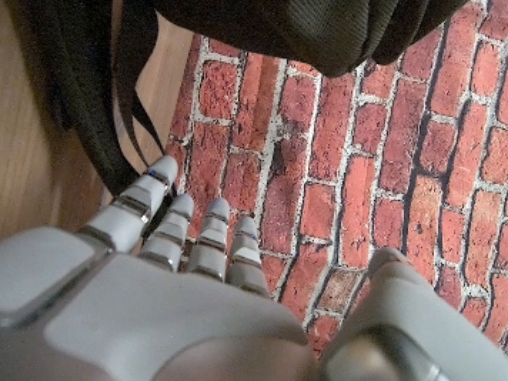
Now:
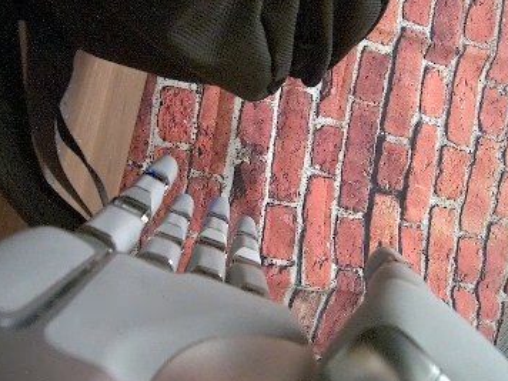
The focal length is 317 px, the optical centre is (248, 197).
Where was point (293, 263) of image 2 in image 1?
[330, 242]
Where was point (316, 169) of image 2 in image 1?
[356, 148]
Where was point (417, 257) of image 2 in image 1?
[457, 241]
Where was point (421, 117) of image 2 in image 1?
[471, 96]
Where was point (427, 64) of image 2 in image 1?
[481, 39]
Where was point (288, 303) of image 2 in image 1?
[324, 281]
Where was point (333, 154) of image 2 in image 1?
[375, 133]
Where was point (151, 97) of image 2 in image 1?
[193, 72]
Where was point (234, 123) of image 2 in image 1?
[276, 99]
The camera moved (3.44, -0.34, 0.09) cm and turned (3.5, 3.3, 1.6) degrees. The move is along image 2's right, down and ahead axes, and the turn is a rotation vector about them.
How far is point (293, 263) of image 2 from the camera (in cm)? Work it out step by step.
In image 1: (330, 242)
Lens distortion: small, but non-square pixels can throw off triangulation
Depth by eye ~ 54.8 cm
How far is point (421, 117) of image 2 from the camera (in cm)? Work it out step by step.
In image 1: (471, 96)
Lens distortion: small, but non-square pixels can throw off triangulation
Depth by eye ~ 61.4 cm
